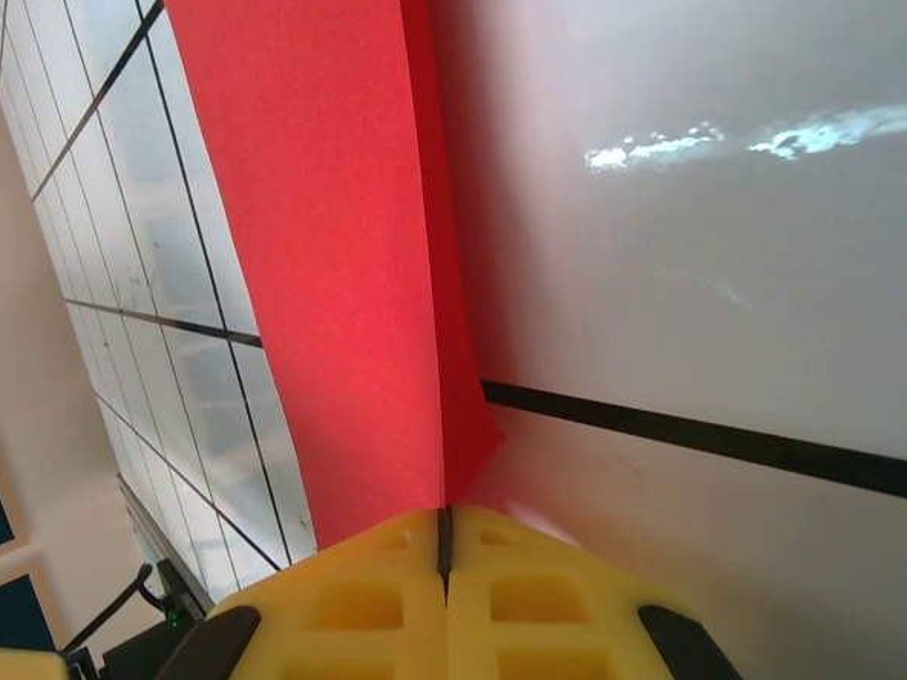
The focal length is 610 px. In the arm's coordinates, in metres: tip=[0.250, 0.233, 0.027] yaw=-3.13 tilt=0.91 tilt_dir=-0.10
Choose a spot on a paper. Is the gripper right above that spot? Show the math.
Paper: at (327, 235)
Going straight down, the gripper lands at: (520, 499)
Offset right in the picture ~ -0.053 m
Offset up in the picture ~ 0.037 m
Picture right, in the arm's axes = (cos(yaw), sin(yaw)) = (cos(-3.13), sin(-3.13)) = (-1.000, -0.012)
Picture up, in the arm's axes = (-sin(yaw), cos(yaw)) = (0.012, -1.000)
Move = offset right * picture right + offset up * picture up = -0.053 * (-1.000, -0.012) + 0.037 * (0.012, -1.000) = (0.053, -0.036) m
New position = tip + move = (0.250, 0.233) + (0.053, -0.036) = (0.303, 0.197) m
Distance to move = sqrt(0.053**2 + (-0.036)**2) = 0.064 m
Lined up (within 0.02 m)? 0.064 >= 0.02, so no
